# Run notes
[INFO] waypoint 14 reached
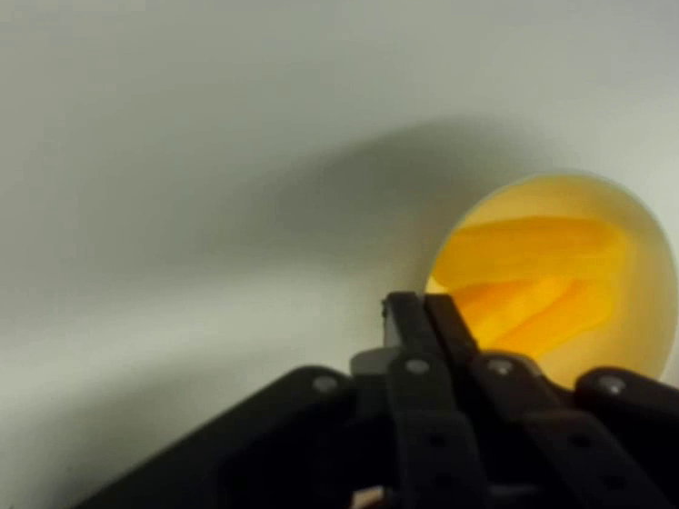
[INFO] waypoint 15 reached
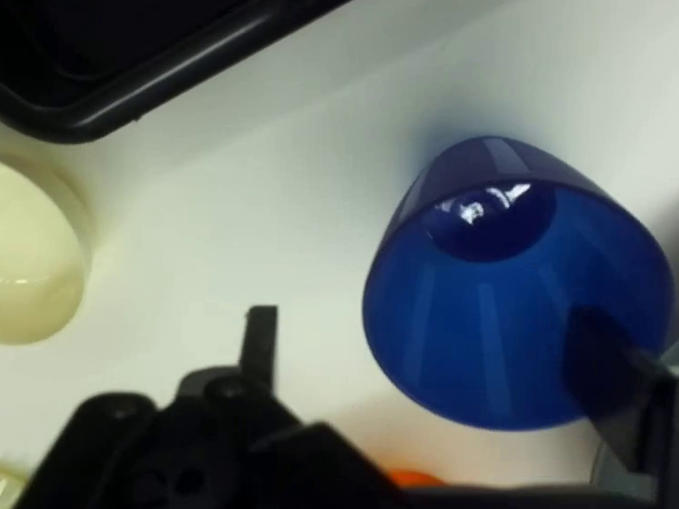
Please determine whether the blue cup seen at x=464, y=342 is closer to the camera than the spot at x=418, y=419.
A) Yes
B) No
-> A
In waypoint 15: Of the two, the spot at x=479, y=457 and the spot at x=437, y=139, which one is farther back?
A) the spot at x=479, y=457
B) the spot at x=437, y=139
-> A
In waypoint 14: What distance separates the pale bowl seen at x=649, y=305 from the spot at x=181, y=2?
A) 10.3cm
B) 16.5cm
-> B
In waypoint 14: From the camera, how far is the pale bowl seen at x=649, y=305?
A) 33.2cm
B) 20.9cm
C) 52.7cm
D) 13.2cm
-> B
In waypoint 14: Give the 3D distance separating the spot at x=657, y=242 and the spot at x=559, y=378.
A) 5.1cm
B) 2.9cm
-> A
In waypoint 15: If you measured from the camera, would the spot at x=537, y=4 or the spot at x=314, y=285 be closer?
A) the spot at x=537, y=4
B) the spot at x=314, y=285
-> A
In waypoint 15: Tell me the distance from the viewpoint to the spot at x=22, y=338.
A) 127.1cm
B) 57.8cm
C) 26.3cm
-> C
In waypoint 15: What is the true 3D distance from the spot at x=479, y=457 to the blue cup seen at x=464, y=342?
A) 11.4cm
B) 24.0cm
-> A
